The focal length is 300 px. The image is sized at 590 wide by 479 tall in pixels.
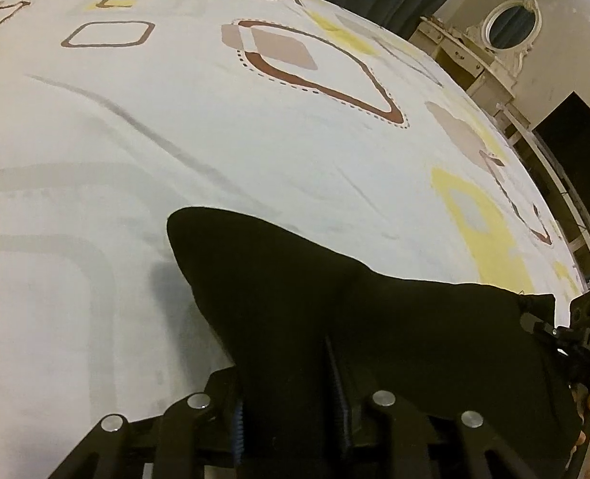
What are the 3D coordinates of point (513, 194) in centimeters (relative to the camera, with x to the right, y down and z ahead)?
(44.2, -10.5, 47.2)

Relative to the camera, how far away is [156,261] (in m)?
0.126

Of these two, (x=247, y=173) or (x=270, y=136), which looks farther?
(x=270, y=136)

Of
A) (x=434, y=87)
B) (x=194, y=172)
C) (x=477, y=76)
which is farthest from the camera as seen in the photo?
(x=477, y=76)

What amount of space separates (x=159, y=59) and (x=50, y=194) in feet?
0.594

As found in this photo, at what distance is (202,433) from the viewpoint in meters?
0.061

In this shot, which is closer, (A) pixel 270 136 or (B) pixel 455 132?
(A) pixel 270 136

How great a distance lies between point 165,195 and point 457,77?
97.99 inches

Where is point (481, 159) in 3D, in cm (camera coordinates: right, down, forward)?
(35.3, -16.1, 46.4)

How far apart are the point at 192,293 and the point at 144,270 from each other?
25mm

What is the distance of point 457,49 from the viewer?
1718 mm

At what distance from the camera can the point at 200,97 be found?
0.678 ft

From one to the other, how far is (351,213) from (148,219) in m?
0.132

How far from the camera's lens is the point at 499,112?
1.618 meters

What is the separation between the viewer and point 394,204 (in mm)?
233

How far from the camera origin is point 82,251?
0.112 m

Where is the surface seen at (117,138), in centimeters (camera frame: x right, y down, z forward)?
(-11.1, -6.7, 15.4)

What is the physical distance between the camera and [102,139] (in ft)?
0.487

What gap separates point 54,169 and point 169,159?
7.4cm

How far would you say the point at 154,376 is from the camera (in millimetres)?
99

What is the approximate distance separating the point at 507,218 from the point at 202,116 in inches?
17.60

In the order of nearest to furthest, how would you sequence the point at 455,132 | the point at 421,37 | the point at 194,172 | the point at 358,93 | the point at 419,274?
the point at 194,172, the point at 419,274, the point at 358,93, the point at 455,132, the point at 421,37

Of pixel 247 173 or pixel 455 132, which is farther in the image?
pixel 455 132
